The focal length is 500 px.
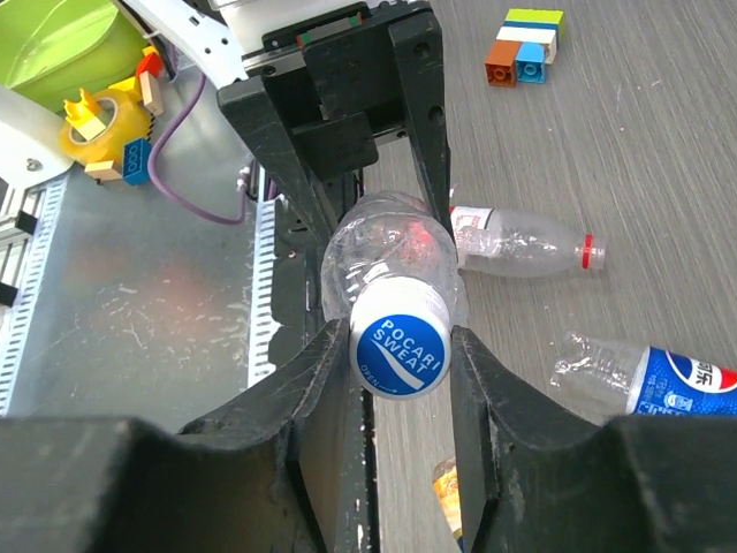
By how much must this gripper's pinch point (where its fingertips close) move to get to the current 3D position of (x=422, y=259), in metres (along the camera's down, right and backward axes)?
(-0.023, 0.009, -0.020)

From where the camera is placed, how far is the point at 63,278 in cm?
70.5

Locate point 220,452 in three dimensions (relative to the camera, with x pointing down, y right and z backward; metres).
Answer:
(0.016, -0.014, -0.047)

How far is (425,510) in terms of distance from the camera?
1.381 feet

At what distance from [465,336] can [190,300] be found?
0.53 meters

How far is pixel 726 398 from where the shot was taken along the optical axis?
0.32 meters

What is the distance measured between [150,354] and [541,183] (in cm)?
47.9

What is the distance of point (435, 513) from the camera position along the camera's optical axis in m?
0.42

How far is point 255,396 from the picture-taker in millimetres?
91

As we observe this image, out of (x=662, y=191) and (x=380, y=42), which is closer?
(x=380, y=42)

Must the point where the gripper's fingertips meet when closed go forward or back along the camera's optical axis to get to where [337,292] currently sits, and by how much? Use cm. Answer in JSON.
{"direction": "forward", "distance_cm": 3.4}

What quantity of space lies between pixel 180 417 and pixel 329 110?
417 mm

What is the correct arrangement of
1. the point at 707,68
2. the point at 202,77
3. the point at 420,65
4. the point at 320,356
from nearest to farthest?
the point at 320,356 < the point at 420,65 < the point at 707,68 < the point at 202,77

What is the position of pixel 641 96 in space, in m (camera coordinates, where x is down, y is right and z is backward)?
(-0.191, 0.289, -0.501)

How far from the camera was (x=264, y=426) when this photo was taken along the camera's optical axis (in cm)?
7.4

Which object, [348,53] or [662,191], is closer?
[348,53]

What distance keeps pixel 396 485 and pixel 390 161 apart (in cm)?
35.2

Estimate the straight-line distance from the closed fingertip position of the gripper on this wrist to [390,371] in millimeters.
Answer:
15

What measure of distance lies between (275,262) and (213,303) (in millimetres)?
87

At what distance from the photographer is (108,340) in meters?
0.63

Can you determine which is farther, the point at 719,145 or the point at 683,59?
the point at 683,59

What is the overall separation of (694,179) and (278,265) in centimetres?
44.1

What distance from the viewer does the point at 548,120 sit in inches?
20.88

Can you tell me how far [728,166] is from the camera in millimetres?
438

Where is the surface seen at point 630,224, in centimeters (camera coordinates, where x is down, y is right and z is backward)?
(-5.0, 24.9, -45.2)

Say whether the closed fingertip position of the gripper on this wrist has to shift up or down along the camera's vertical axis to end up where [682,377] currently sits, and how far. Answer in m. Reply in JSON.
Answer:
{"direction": "down", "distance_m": 0.055}

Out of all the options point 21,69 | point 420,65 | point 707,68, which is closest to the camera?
point 420,65
